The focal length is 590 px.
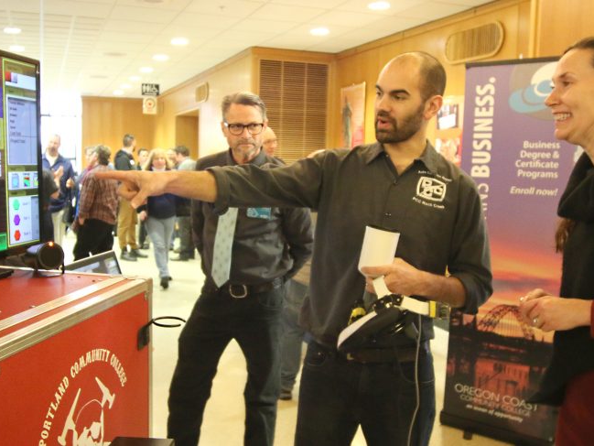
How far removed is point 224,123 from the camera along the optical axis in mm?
2520

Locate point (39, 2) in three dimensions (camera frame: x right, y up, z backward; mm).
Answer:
(-2704, 2323, -6018)

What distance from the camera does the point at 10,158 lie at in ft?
4.59

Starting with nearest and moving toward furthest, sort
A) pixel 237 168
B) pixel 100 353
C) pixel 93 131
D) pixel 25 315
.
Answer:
pixel 25 315, pixel 100 353, pixel 237 168, pixel 93 131

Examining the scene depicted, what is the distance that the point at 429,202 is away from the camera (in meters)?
1.72

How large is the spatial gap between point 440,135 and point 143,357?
5291 mm

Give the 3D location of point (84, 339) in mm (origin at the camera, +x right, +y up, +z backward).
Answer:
(-468, -256, -1268)

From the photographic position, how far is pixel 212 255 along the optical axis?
238 centimetres

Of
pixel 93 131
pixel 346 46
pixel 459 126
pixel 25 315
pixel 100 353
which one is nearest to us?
pixel 25 315

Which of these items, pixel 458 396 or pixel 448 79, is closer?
pixel 458 396

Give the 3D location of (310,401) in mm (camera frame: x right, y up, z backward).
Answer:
(39, -524, -1746)

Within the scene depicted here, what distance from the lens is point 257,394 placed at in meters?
2.35

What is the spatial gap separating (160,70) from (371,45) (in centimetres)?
464

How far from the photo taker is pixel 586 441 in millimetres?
1439

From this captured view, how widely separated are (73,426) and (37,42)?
8309mm

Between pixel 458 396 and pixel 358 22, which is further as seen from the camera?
pixel 358 22

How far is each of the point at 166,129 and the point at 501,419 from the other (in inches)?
494

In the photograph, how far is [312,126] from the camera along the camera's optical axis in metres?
8.94

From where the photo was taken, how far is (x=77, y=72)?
11.3 metres

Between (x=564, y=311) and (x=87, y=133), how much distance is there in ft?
53.1

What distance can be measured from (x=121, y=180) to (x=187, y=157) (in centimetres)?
813

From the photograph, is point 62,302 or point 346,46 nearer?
point 62,302

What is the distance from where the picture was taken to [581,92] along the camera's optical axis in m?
1.47
